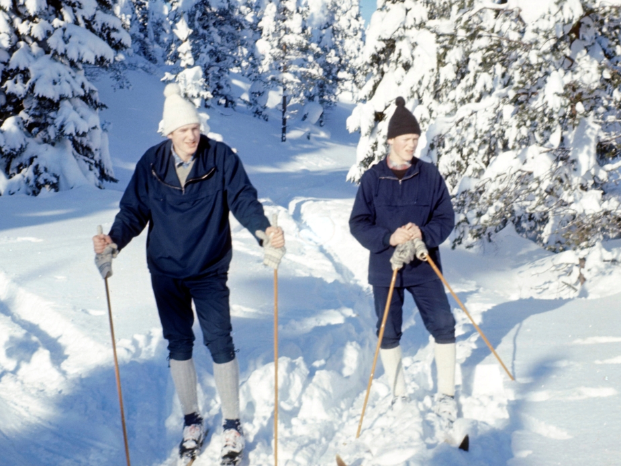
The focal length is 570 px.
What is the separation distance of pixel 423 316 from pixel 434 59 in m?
10.5

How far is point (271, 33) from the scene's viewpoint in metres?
39.0

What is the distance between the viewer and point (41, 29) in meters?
14.0

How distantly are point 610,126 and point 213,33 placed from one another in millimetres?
30218

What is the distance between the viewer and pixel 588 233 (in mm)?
8455

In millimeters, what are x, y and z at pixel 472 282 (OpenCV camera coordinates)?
(3001, 910, 10440)

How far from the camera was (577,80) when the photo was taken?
7.79m

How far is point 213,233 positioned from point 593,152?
6.49 m

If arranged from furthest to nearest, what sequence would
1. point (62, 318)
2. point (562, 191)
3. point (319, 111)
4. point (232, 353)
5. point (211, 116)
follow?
point (319, 111)
point (211, 116)
point (562, 191)
point (62, 318)
point (232, 353)

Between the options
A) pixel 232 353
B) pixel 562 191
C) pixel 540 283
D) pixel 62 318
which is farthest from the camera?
pixel 540 283

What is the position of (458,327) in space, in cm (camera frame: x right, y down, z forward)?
(176, 112, 671)

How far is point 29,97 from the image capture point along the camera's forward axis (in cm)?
1442

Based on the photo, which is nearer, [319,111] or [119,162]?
[119,162]

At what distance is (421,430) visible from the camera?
3.80 metres

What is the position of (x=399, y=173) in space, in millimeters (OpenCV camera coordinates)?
(643, -432, 4098)

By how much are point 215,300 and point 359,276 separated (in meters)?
6.36

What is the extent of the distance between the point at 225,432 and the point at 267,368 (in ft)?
3.63

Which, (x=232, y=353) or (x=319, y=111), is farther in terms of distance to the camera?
(x=319, y=111)

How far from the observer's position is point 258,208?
147 inches

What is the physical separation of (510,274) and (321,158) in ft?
89.4

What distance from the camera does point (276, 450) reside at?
3.74m

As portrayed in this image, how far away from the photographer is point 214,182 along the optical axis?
3.72m

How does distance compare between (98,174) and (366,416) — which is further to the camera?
(98,174)
